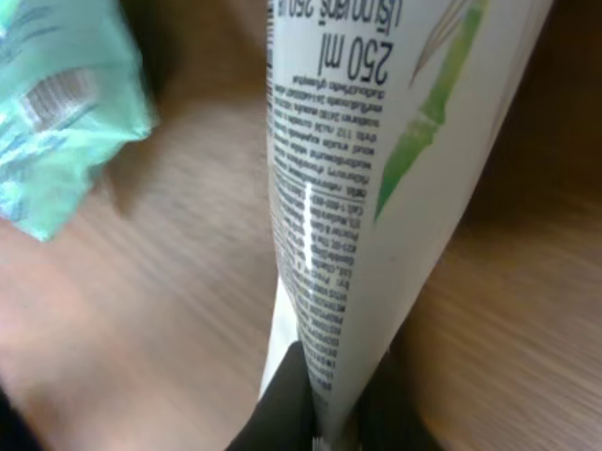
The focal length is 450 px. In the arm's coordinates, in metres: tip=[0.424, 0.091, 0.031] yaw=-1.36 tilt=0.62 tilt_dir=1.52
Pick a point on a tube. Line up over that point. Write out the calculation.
Tube: at (402, 33)
Where the gripper would land: (414, 296)
Offset right in the image ≈ 0.020 m (as if seen from straight overhead; perspective puts the point's pixel left of the landing spot)
Offset up in the image ≈ 0.064 m
Image right, in the arm's axes = (cos(yaw), sin(yaw)) = (cos(-1.36), sin(-1.36)) = (0.209, -0.978)
Image up, in the arm's axes = (-sin(yaw), cos(yaw)) = (0.978, 0.209)
Move = offset right · image right + offset up · image up = 0.020 · (0.209, -0.978) + 0.064 · (0.978, 0.209) = (0.067, -0.006) m
New position = tip + move = (0.424, 0.091) + (0.067, -0.006) = (0.491, 0.085) m
Length of the move = √(0.067² + (-0.006)²) = 0.067 m
Lined up before the move (within 0.02 m)? 0.067 ≥ 0.02, so no
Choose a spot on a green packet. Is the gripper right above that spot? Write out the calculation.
Green packet: at (61, 110)
Where the gripper would land: (414, 296)
Offset right in the image ≈ -0.111 m
Offset up in the image ≈ 0.048 m
Image right, in the arm's axes = (cos(yaw), sin(yaw)) = (cos(-1.36), sin(-1.36)) = (0.209, -0.978)
Image up, in the arm's axes = (-sin(yaw), cos(yaw)) = (0.978, 0.209)
Move = offset right · image right + offset up · image up = -0.111 · (0.209, -0.978) + 0.048 · (0.978, 0.209) = (0.024, 0.119) m
New position = tip + move = (0.424, 0.091) + (0.024, 0.119) = (0.448, 0.210) m
Length of the move = √(0.024² + 0.119²) = 0.121 m
Lined up (within 0.02 m)? 0.121 ≥ 0.02, so no
